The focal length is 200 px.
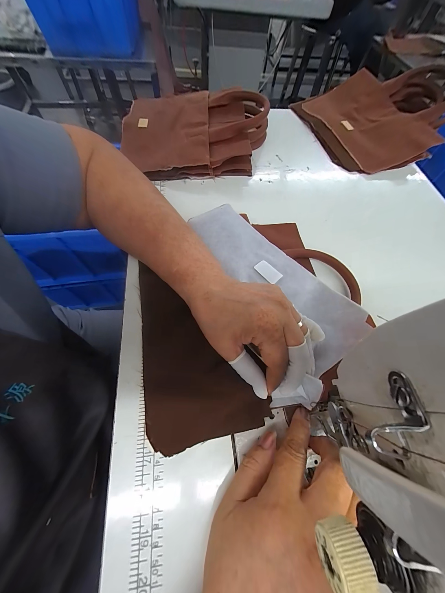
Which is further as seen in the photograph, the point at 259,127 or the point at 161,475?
the point at 259,127

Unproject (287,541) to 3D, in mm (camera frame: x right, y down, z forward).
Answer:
(38, 145, 121)

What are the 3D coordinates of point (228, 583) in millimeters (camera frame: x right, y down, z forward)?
(4, 171, 122)

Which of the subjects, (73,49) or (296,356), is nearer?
(296,356)

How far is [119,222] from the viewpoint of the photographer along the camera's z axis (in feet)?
0.725

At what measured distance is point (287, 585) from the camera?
0.376 ft

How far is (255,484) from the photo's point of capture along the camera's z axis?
15.5 centimetres

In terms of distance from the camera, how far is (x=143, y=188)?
0.225m

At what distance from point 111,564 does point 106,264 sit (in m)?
0.622

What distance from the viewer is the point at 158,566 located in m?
0.151

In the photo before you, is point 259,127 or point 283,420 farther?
point 259,127

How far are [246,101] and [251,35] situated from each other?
125.9 cm

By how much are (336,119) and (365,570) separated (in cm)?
65.5

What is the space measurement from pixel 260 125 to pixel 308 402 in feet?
1.413

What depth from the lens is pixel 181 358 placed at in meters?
0.213

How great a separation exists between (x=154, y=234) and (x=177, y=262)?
0.138 ft

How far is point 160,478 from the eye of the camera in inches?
6.80

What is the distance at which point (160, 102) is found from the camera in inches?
15.79

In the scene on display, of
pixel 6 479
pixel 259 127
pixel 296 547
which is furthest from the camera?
pixel 259 127

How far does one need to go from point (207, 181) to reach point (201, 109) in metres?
0.170

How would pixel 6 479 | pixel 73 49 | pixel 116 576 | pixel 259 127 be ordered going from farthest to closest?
pixel 73 49, pixel 259 127, pixel 6 479, pixel 116 576

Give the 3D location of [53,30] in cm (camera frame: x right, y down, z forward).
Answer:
(-67.5, -106.2, 81.4)

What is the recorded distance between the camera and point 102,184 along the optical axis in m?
0.217
